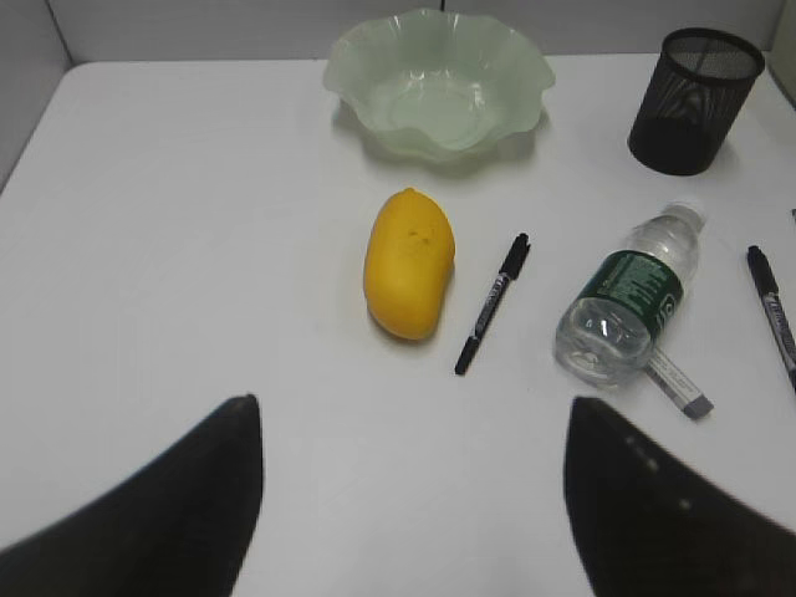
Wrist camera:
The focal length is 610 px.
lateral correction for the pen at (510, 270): right by 0.08 metres
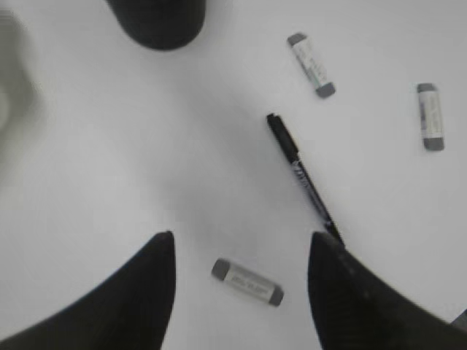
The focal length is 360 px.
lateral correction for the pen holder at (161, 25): left by 0.06 metres
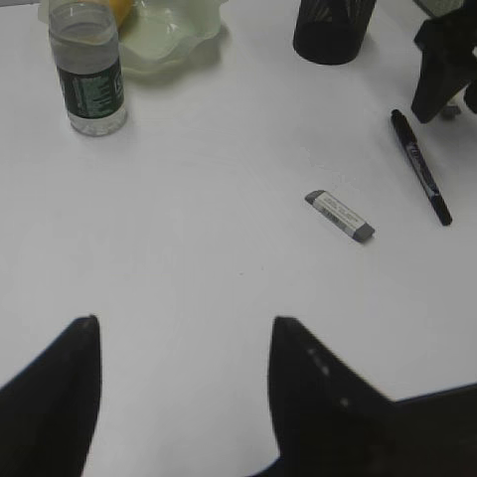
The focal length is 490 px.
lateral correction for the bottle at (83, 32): left by 0.08 metres
